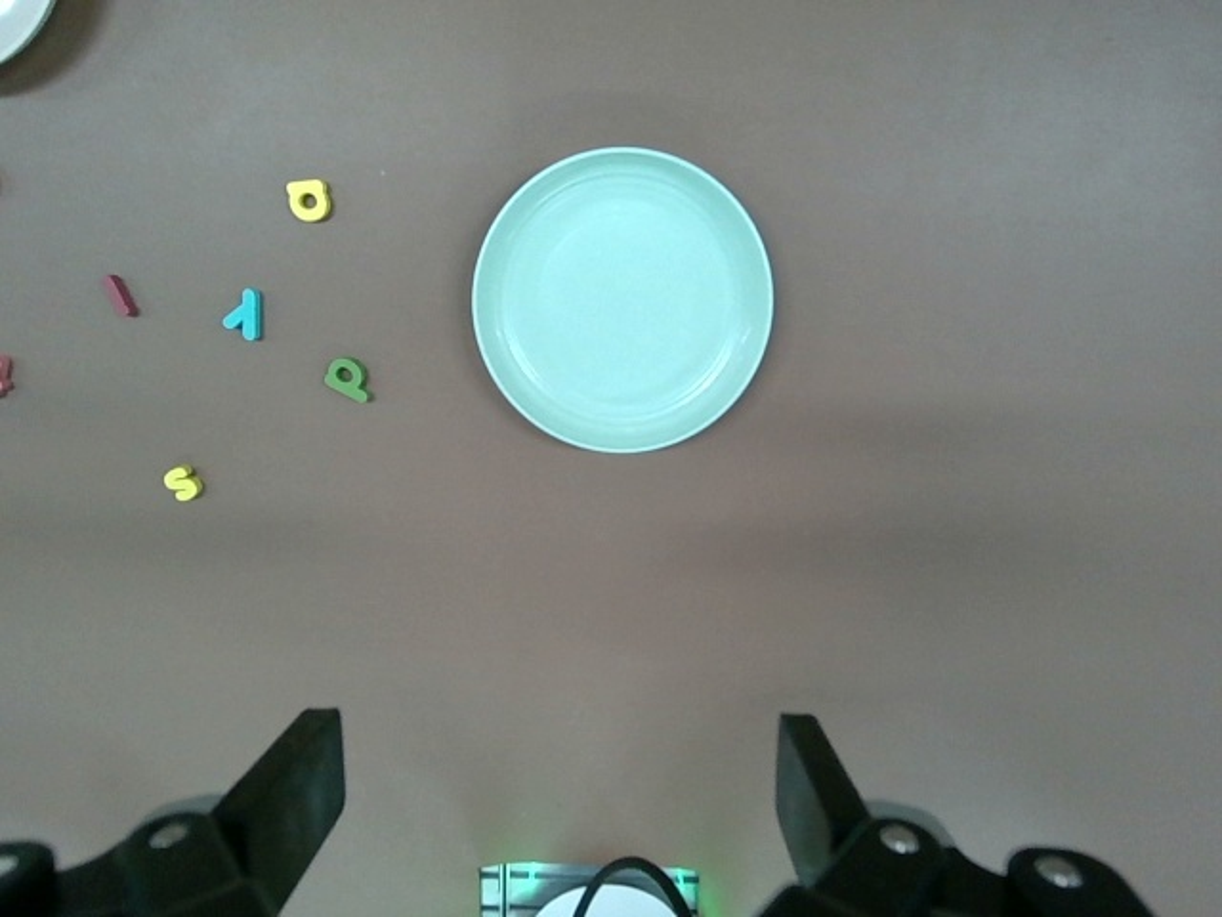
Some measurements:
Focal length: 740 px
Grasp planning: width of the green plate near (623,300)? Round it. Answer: 0.20 m
